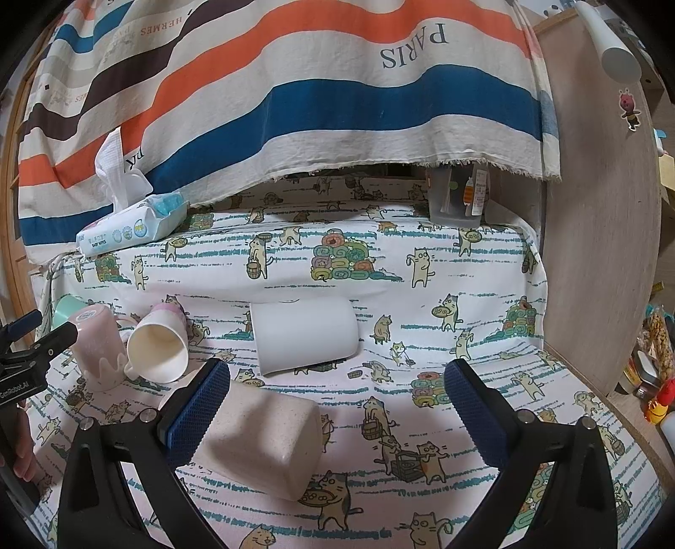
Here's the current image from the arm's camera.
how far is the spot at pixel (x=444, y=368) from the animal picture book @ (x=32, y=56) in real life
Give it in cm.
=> I'd need a view that shows the animal picture book, and this one doesn't.
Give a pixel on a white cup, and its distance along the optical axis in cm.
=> (x=306, y=334), 25.9 cm
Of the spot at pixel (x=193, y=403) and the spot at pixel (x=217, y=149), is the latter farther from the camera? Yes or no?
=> yes
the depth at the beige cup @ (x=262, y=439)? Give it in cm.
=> 12.2 cm
